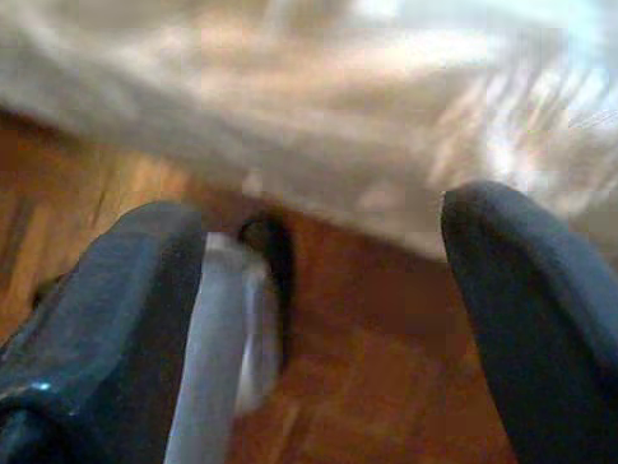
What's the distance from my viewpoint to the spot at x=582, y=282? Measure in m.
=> 0.063 m
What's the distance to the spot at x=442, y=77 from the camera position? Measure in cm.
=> 20.6 cm
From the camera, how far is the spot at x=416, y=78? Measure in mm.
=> 209 mm
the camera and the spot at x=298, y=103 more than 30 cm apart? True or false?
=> false
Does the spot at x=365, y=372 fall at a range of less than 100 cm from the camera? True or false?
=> true
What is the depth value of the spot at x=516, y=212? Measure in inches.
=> 3.1 in
